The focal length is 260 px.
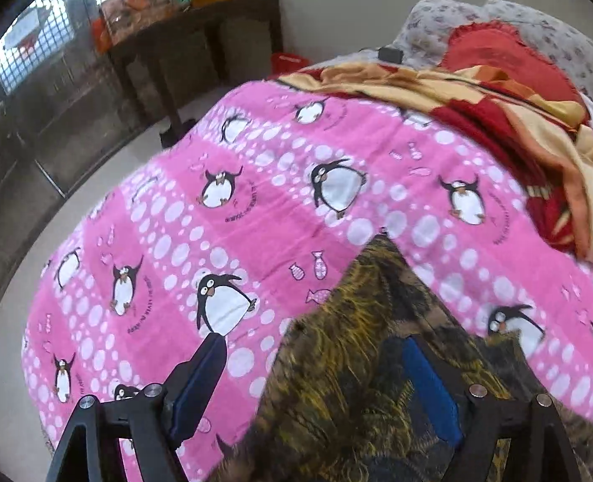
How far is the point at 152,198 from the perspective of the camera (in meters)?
0.24

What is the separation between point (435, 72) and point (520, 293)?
0.40 metres

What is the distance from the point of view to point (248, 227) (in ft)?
0.72

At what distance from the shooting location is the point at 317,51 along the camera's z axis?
1168 mm

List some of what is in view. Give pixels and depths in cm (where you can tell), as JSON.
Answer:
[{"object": "dark wooden table", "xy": [214, 16]}, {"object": "garment", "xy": [350, 369], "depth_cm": 13.9}]

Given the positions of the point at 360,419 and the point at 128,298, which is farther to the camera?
the point at 128,298

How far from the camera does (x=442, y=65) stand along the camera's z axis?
1.506ft

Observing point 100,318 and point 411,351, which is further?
point 100,318

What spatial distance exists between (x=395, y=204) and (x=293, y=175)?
0.321 feet

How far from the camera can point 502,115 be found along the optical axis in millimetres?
189

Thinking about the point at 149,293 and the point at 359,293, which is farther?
the point at 149,293

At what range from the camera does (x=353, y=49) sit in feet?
3.31

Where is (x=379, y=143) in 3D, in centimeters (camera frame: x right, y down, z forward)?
(7.3, -9.0, 21.3)

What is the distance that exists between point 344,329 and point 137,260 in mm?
199

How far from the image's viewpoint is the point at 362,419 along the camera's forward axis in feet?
0.41

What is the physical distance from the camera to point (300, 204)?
0.22 m

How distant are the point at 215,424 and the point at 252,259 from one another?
0.434ft

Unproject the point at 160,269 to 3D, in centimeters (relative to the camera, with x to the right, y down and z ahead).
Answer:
(-12.3, 2.3, 20.8)
